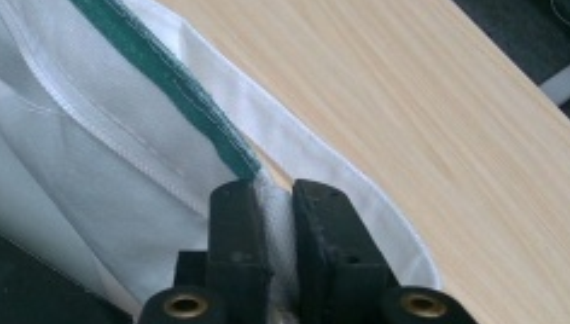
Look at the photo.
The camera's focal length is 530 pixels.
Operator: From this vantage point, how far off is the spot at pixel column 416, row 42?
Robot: 351mm from the camera.
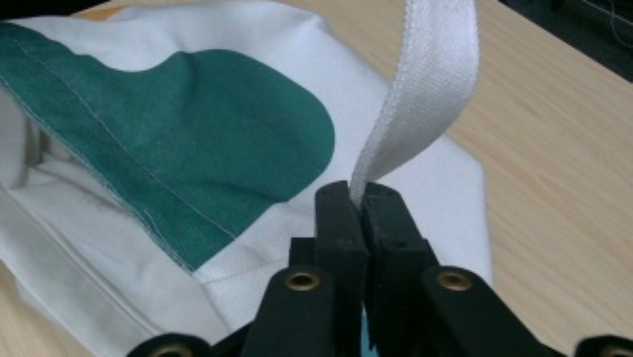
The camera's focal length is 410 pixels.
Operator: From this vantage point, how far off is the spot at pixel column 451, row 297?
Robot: 66mm from the camera.
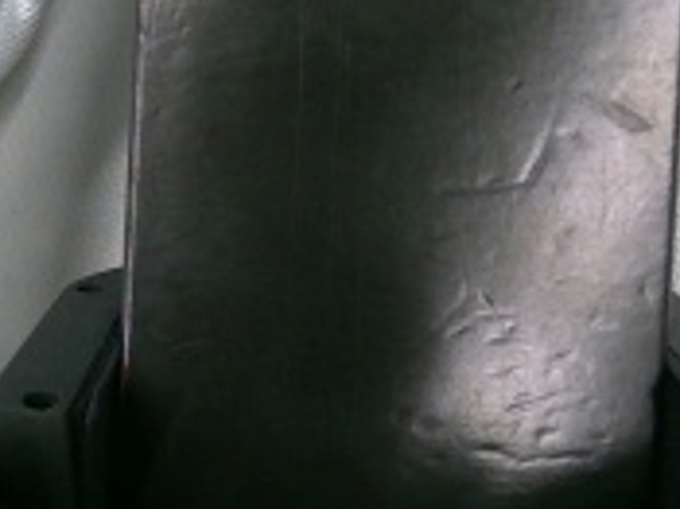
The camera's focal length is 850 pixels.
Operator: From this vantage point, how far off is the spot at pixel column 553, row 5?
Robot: 81mm from the camera.
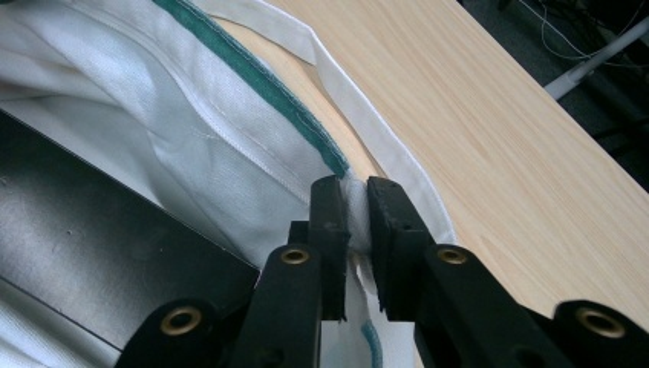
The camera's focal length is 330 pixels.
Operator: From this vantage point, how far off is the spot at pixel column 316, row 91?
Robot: 248mm from the camera.
